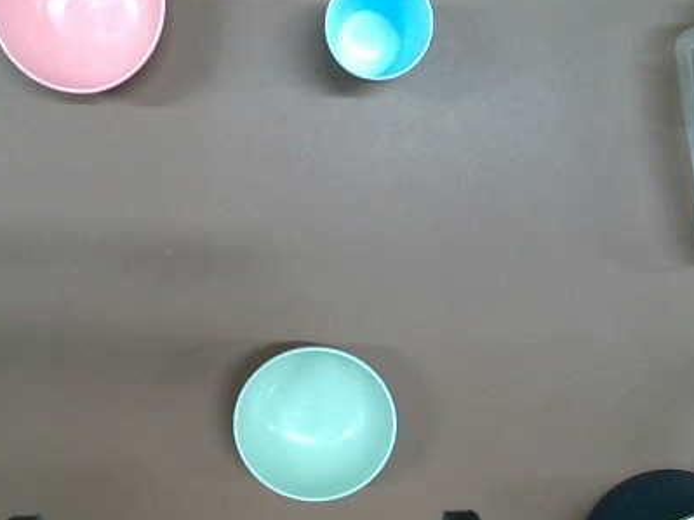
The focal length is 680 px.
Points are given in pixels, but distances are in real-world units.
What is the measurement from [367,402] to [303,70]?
0.291 meters

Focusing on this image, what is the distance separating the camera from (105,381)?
0.590 metres

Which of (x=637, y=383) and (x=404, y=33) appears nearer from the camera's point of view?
(x=404, y=33)

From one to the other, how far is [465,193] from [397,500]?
287 mm

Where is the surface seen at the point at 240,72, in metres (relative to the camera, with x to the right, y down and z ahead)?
(-0.088, -0.155, 0.555)

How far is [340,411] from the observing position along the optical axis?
60.3cm

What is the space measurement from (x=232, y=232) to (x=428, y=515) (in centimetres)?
32.0

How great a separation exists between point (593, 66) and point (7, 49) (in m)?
0.467

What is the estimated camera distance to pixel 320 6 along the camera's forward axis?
0.551 metres

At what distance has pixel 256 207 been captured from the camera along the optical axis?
22.60 inches

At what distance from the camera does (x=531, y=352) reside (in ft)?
1.995

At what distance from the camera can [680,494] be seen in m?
0.595

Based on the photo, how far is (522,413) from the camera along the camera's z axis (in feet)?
2.025

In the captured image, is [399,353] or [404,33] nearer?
[404,33]

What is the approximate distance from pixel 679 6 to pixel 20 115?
0.550 m

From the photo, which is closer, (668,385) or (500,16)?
(500,16)

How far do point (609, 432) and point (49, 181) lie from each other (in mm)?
544

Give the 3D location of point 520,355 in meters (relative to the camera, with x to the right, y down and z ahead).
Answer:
(0.153, 0.085, 0.608)

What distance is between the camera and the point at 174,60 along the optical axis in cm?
55.0

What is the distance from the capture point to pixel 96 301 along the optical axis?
578 mm

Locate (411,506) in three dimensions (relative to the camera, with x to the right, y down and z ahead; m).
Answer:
(0.059, 0.230, 0.626)
